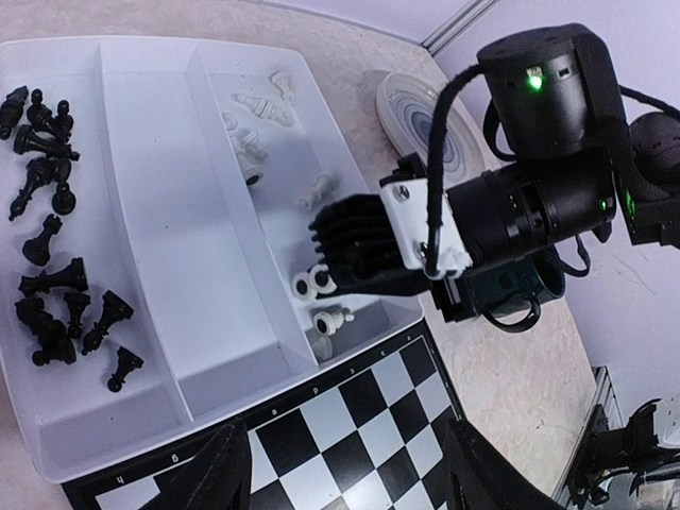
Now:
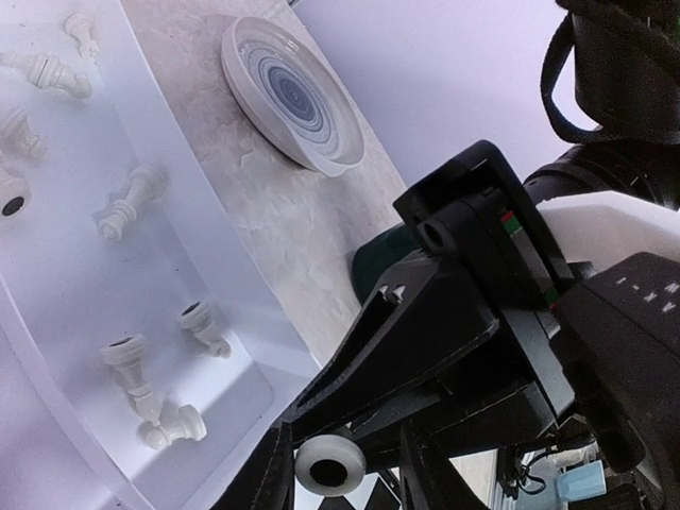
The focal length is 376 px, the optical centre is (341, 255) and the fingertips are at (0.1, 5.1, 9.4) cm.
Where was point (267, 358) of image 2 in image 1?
[387, 298]
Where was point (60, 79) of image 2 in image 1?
[274, 114]
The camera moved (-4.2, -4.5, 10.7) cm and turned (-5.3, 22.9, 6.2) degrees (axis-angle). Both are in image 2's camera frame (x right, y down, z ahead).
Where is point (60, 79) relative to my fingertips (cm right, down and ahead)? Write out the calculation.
Match in image 1: (274, 114)
Lens distortion: too large to triangulate
Depth ≈ 13.7 cm
Right of the camera ≈ -14.2 cm
Down from the camera ≈ -8.9 cm
Offset = (right, down, depth) − fingertips = (-14.2, -8.9, 13.7) − (0.1, 5.1, 9.4) = (-14.3, -14.0, 4.3) cm
Would the fingertips close on that exact spot? no
